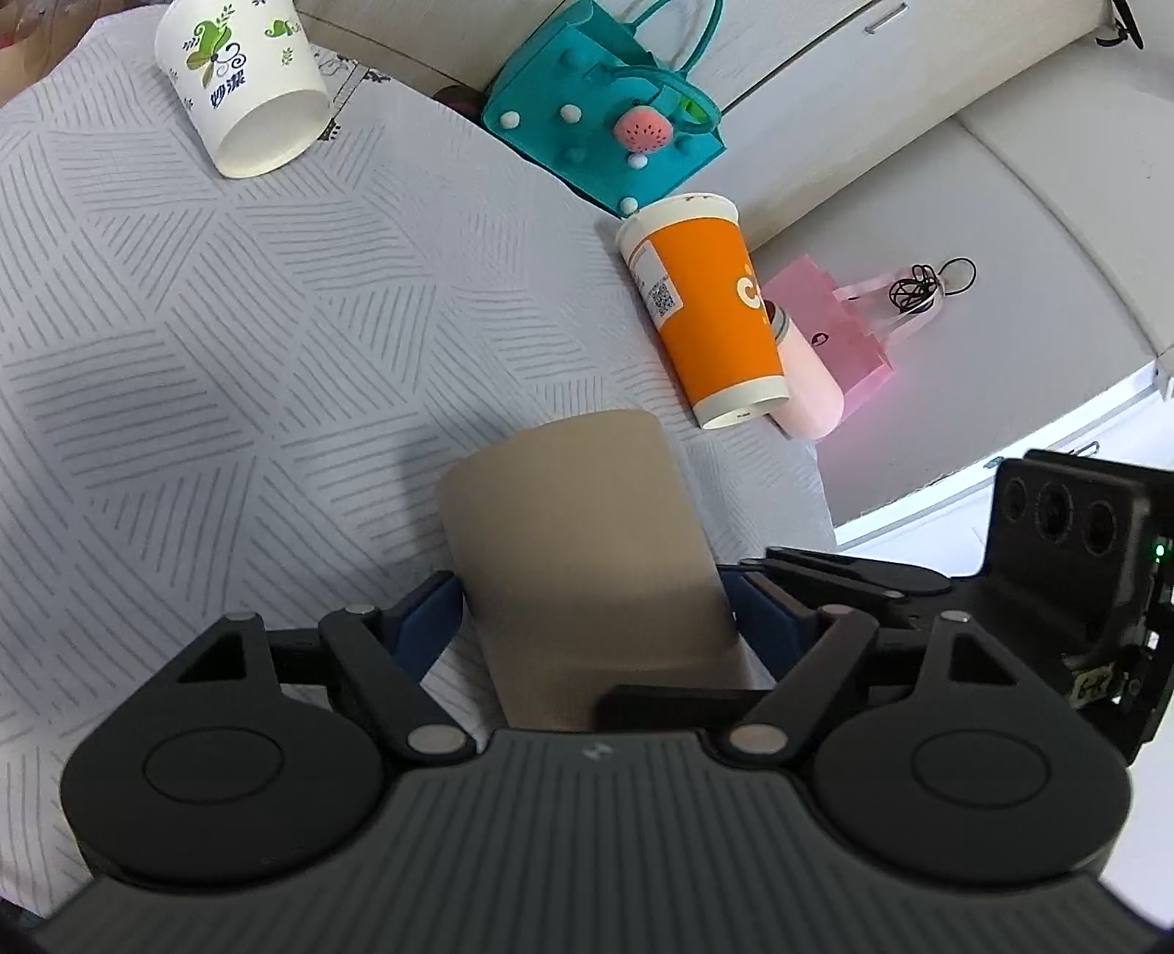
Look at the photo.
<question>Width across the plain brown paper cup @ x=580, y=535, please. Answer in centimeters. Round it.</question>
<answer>Just about 7 centimeters.</answer>
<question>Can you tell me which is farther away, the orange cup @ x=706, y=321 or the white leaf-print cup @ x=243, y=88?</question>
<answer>The more distant is the orange cup.</answer>
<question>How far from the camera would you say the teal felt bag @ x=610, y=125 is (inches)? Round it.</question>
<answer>About 24 inches.</answer>
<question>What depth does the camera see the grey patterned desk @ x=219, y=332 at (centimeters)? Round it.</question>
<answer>14 centimeters, roughly.</answer>
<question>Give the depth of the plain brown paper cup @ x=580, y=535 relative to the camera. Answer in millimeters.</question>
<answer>Roughly 131 millimeters from the viewpoint.</answer>
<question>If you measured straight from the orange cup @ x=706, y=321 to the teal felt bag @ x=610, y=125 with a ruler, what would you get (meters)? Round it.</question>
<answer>Approximately 0.47 meters.</answer>
